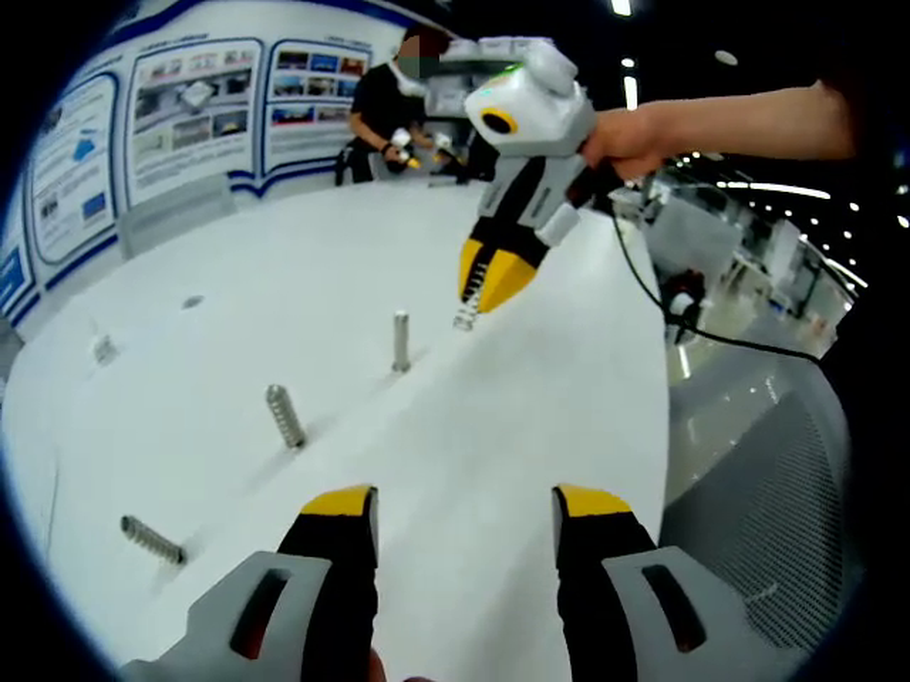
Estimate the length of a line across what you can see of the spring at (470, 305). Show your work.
Physical size: about 5.2 cm
Edges: (462, 328), (485, 264)
Size in pixels = sqrt((485 - 462)^2 + (328 - 264)^2) = 68 px
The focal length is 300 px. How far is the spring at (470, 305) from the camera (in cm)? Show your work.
Distance = focal length * physical size / size in pixels = 300 * 5.2 / 68 = 22.9 cm
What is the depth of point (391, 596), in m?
0.124
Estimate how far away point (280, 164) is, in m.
1.615
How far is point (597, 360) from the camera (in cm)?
32.5
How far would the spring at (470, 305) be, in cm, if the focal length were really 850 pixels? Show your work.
Distance = focal length * physical size / size in pixels = 850 * 5.2 / 68 = 65.0 cm
